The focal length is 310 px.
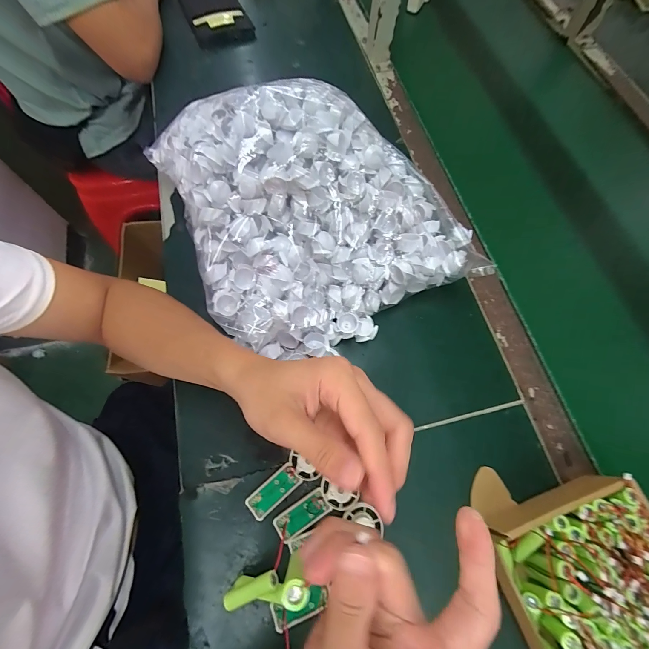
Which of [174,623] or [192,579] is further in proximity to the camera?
[174,623]

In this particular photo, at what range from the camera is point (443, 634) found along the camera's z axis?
0.476 feet

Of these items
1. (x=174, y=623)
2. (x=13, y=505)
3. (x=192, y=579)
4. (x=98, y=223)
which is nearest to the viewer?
(x=13, y=505)

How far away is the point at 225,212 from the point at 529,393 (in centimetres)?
41.6

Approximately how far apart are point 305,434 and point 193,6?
871mm

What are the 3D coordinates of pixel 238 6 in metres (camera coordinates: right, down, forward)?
(-0.174, -0.642, 0.626)

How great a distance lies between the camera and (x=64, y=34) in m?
0.531

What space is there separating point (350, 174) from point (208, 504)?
38.2cm

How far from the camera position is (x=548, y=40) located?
2.134 feet

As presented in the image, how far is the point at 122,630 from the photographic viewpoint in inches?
13.10

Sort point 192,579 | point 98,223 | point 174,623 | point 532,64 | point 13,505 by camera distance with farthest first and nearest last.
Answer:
point 98,223 → point 532,64 → point 174,623 → point 192,579 → point 13,505

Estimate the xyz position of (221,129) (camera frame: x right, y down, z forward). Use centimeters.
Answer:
(-11.4, -21.6, 34.3)

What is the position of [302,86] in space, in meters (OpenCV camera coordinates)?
(-0.027, -0.283, 0.368)

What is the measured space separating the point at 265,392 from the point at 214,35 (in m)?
0.721

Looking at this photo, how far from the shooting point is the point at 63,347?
1.046 m

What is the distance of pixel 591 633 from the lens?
9.69 inches

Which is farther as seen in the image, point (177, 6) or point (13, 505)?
point (177, 6)

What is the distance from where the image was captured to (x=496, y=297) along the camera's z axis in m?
0.413

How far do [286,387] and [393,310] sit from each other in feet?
0.781

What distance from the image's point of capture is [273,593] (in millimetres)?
273

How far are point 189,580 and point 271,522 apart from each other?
9.3 centimetres

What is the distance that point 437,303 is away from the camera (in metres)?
0.413

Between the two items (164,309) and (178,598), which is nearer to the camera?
(164,309)
